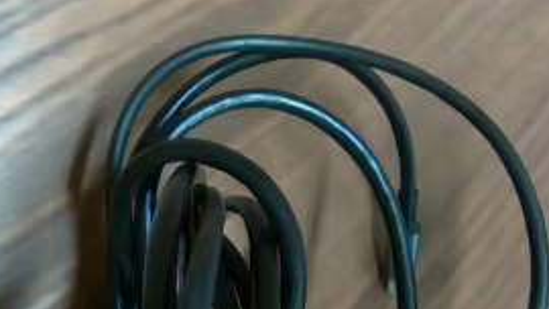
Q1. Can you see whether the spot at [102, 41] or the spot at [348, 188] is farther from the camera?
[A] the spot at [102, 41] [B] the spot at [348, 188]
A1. [B] the spot at [348, 188]

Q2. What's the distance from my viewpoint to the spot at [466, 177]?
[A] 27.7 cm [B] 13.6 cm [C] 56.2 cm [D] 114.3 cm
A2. [A] 27.7 cm

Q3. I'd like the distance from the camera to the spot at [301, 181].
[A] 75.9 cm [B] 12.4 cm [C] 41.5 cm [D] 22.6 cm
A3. [D] 22.6 cm

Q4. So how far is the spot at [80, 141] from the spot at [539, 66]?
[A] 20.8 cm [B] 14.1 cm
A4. [A] 20.8 cm

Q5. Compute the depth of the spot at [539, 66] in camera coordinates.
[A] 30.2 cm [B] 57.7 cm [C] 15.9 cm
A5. [A] 30.2 cm

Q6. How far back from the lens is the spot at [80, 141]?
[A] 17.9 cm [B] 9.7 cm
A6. [A] 17.9 cm

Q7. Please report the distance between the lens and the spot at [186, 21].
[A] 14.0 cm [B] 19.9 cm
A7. [B] 19.9 cm

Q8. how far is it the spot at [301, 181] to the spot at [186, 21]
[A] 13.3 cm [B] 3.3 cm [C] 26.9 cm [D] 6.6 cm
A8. [D] 6.6 cm

